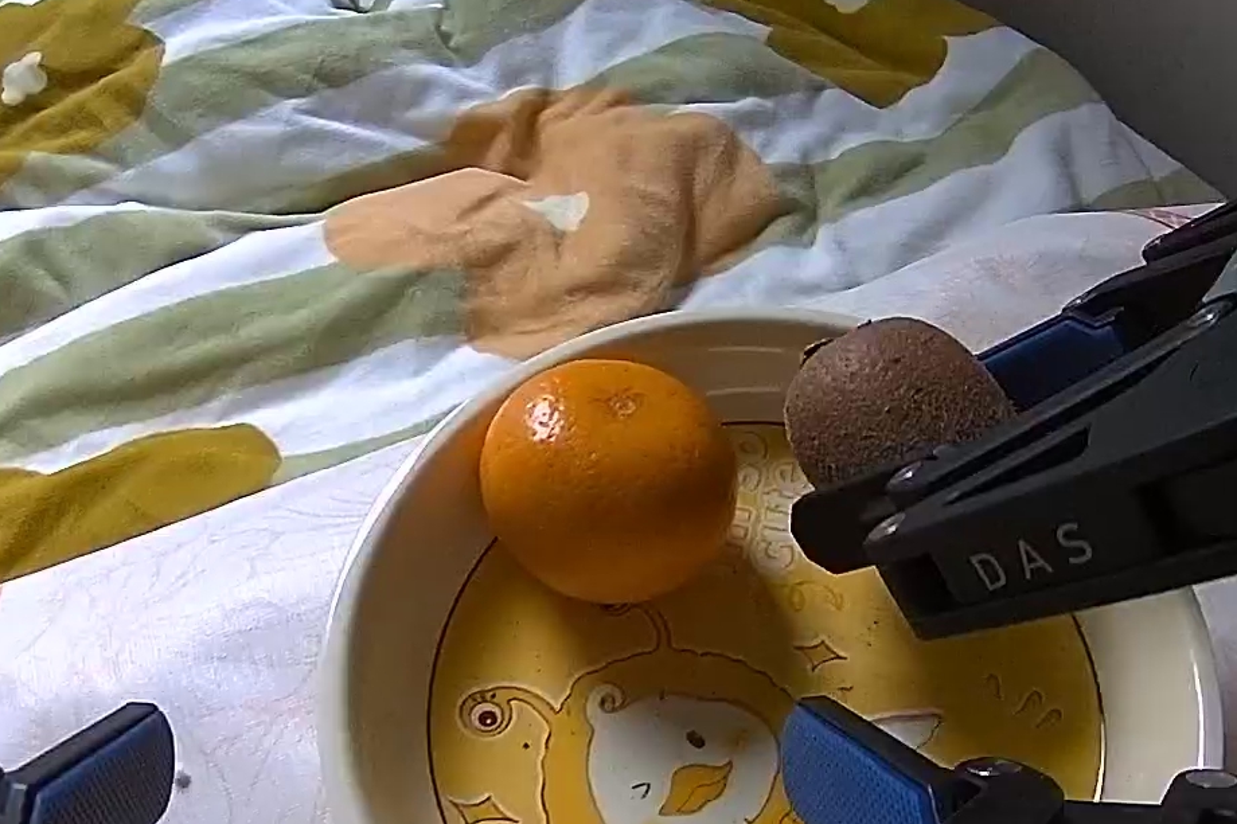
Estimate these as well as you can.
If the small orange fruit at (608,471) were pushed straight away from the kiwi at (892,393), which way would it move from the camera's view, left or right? left
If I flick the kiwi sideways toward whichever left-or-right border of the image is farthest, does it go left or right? left
